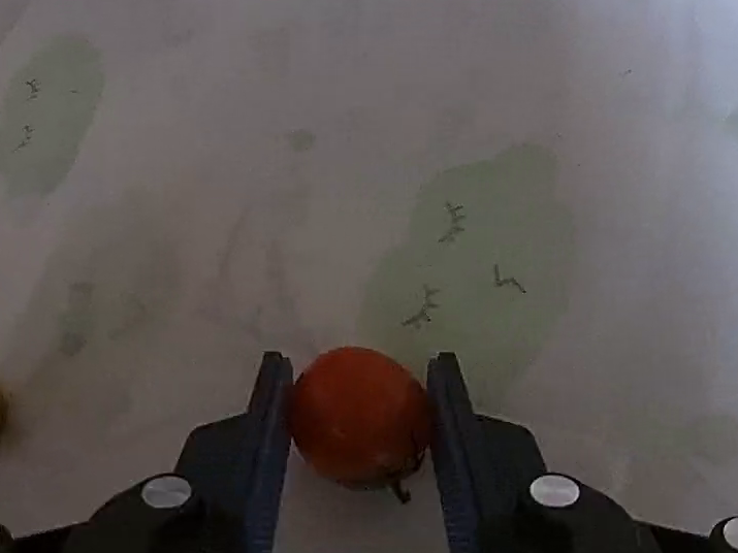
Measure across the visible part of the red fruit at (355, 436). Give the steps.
True span ≈ 2.7 cm
Edge pixels: (342, 485), (378, 351)
Apparent span = √((378 − 342)² + (485 − 351)²) = 139 px
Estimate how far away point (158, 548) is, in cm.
7.0
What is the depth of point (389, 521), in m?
0.118
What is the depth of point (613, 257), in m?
0.136
